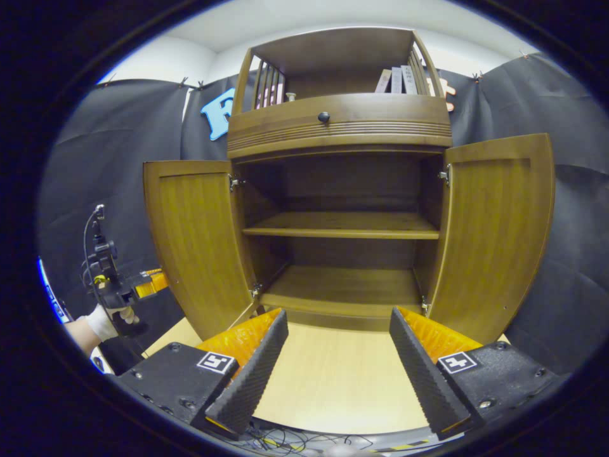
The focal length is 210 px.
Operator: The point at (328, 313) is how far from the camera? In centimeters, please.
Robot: 53.9 cm.
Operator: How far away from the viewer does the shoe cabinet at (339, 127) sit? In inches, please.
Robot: 14.7 in.
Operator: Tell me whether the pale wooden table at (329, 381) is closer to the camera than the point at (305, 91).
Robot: Yes.
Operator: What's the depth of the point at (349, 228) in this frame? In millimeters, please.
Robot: 498 mm.
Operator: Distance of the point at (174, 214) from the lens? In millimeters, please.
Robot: 343 mm.
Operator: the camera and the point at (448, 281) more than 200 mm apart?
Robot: Yes.
